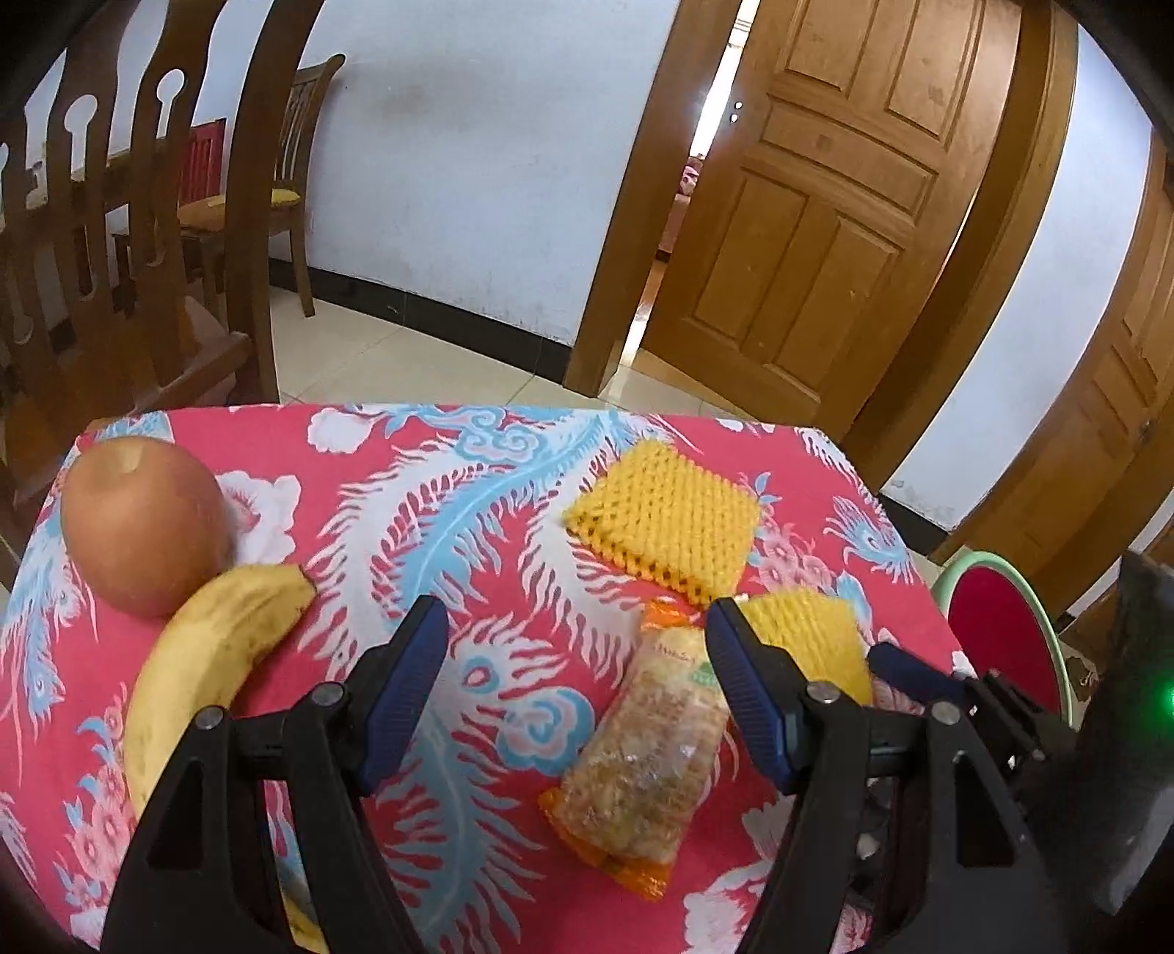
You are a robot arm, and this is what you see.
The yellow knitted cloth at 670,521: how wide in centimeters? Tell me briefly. That'd be about 8.0cm.
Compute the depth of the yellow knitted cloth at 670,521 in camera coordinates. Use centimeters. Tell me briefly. 20.4cm from the camera.
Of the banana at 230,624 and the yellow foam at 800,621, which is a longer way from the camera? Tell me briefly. The yellow foam is further.
